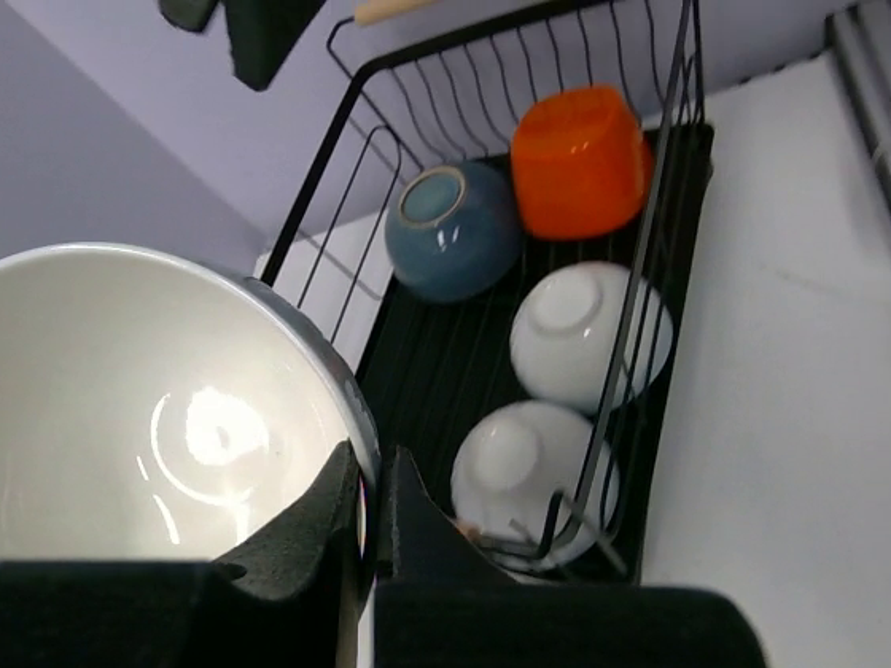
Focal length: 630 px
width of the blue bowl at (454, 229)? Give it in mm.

It measures about 122 mm.

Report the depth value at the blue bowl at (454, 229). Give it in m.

Approximately 0.542 m.

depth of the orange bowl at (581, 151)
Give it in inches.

It's 18.3 in away.

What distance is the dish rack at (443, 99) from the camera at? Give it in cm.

About 62.8 cm from the camera.

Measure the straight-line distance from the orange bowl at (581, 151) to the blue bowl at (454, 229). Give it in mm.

124 mm or so.

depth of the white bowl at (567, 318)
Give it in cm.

The white bowl at (567, 318) sits about 42.7 cm away.

